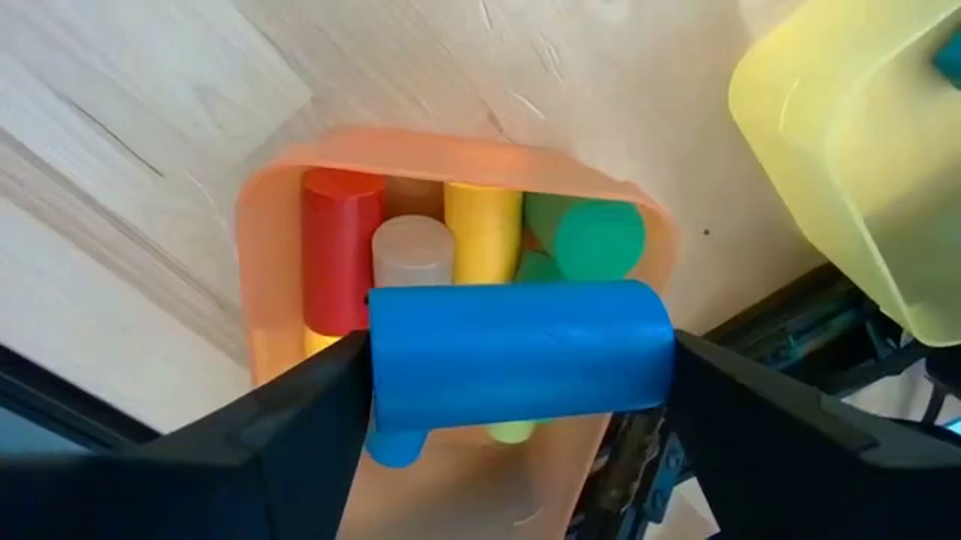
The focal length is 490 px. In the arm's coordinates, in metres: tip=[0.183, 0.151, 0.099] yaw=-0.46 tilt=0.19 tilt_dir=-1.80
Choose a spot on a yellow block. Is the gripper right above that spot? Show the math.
Yellow block: at (482, 209)
Spot straight below the gripper: (525, 348)
Offset right in the image: about -0.006 m
Offset up in the image: about 0.001 m
Image right, in the arm's axes = (cos(yaw), sin(yaw)) = (cos(-0.46), sin(-0.46)) = (0.896, -0.444)
Image up, in the arm's axes = (-sin(yaw), cos(yaw)) = (0.444, 0.896)
Move = offset right * image right + offset up * image up = -0.006 * (0.896, -0.444) + 0.001 * (0.444, 0.896) = (-0.005, 0.004) m
Target = tip + move = (0.183, 0.151) + (-0.005, 0.004) = (0.178, 0.155) m
Length of the move = sqrt((-0.005)^2 + 0.004^2) = 0.006 m
Lined up (within 0.02 m)? 0.006 < 0.02, so yes
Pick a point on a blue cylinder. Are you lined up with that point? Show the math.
Blue cylinder: at (521, 351)
Spot straight below the gripper: (525, 348)
Offset right in the image: about -0.003 m
Offset up in the image: about 0.011 m
Image right, in the arm's axes = (cos(yaw), sin(yaw)) = (cos(-0.46), sin(-0.46)) = (0.896, -0.444)
Image up, in the arm's axes = (-sin(yaw), cos(yaw)) = (0.444, 0.896)
Move = offset right * image right + offset up * image up = -0.003 * (0.896, -0.444) + 0.011 * (0.444, 0.896) = (0.002, 0.011) m
Target = tip + move = (0.183, 0.151) + (0.002, 0.011) = (0.185, 0.162) m
Length of the move = sqrt(0.002^2 + 0.011^2) = 0.011 m
Lined up (within 0.02 m)? 0.011 < 0.02, so yes
